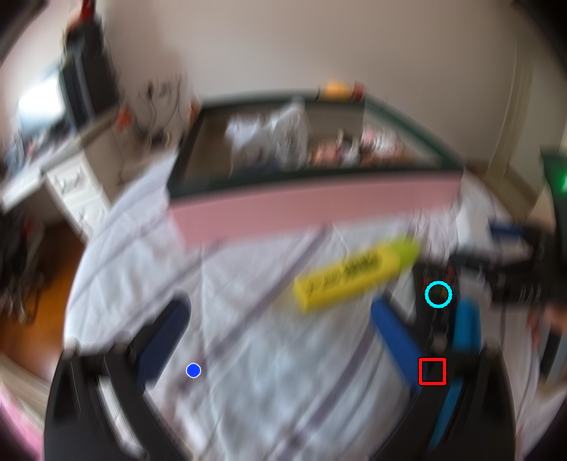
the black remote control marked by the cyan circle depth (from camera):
12 cm
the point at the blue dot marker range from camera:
10 cm
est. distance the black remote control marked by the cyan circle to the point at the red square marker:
9 cm
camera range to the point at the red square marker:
5 cm
